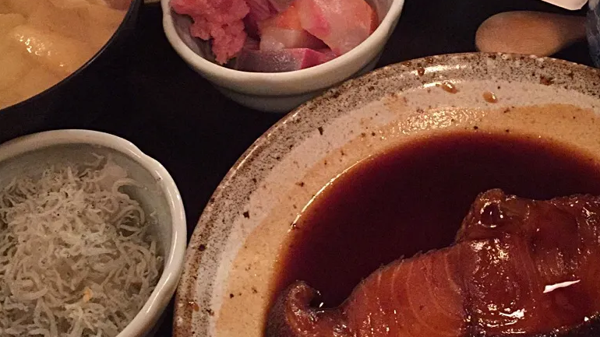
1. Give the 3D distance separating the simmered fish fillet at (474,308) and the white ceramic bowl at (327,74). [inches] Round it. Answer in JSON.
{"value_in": 5}
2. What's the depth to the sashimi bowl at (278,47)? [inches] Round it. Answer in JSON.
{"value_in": 17}
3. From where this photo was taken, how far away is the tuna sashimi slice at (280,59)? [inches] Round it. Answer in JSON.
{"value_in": 17}
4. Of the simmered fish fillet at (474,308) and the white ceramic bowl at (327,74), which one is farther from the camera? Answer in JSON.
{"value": "white ceramic bowl"}
